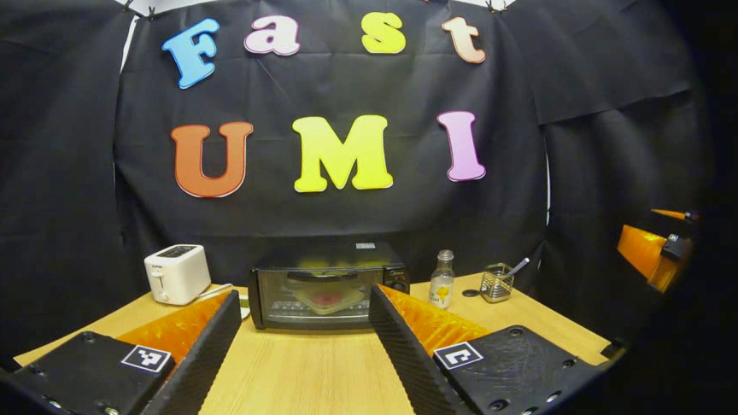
| 3D distance between the white toaster located at column 177, row 273 and the electric oven located at column 325, row 286 (m) | 0.400 |
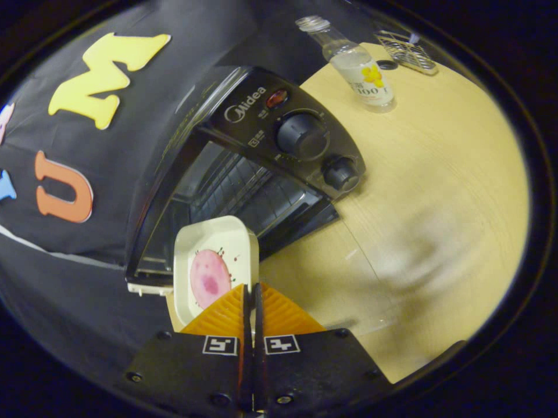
| 3D distance between the plate located at column 215, row 262 and point column 321, row 90 (m) | 0.414 |
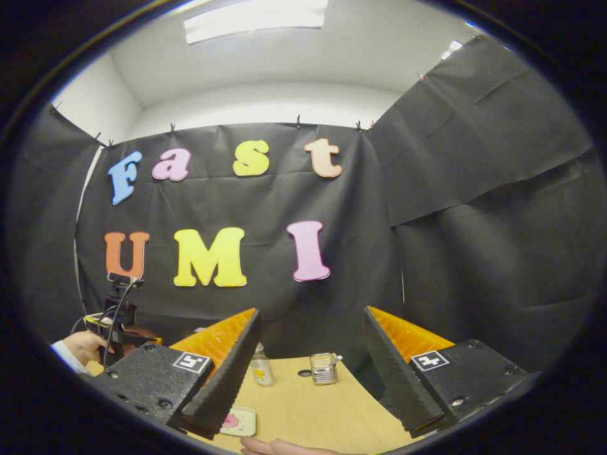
| 3D distance between the bottle located at column 262, row 370 and point column 425, row 200 (m) | 0.932 |
